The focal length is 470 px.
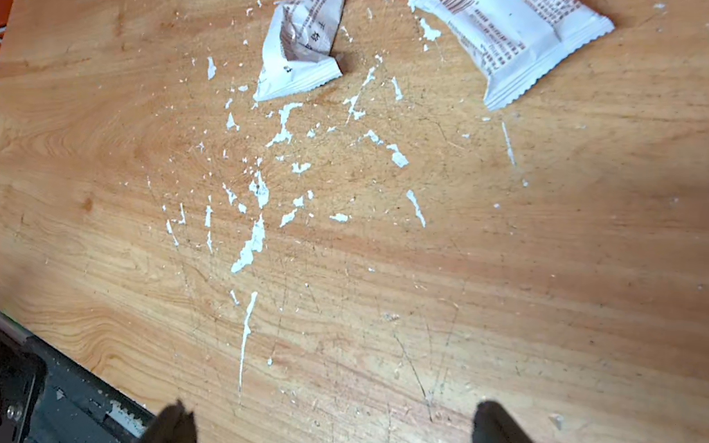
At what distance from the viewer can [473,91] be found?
0.222 meters

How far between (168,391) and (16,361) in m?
0.203

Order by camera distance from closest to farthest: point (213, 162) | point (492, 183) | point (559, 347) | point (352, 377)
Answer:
1. point (559, 347)
2. point (492, 183)
3. point (352, 377)
4. point (213, 162)

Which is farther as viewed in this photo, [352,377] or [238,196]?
[238,196]

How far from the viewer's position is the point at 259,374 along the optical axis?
10.65 inches

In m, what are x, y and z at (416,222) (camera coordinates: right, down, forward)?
(0.029, -0.001, 0.230)

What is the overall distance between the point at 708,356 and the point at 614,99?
0.092 m

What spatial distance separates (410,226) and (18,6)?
636 millimetres

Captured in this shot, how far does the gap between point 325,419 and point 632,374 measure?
13.8 cm

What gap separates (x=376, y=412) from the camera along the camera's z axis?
0.755 ft

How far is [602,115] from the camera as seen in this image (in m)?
0.192

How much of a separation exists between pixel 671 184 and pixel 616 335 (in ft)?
0.183

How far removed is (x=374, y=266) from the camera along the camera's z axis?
239 mm

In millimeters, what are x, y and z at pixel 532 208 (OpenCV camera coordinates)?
(75, -6, 202)

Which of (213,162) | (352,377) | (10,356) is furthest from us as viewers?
(10,356)

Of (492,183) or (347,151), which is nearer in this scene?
(492,183)

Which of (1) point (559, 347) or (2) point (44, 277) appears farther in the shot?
(2) point (44, 277)

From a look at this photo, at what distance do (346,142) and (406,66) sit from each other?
5.1 cm

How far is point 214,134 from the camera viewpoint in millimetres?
319

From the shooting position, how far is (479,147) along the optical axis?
0.714 feet

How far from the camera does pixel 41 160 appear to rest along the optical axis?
18.04 inches

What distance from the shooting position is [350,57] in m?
0.263

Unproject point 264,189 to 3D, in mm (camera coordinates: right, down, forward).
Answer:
(-57, -20, 287)
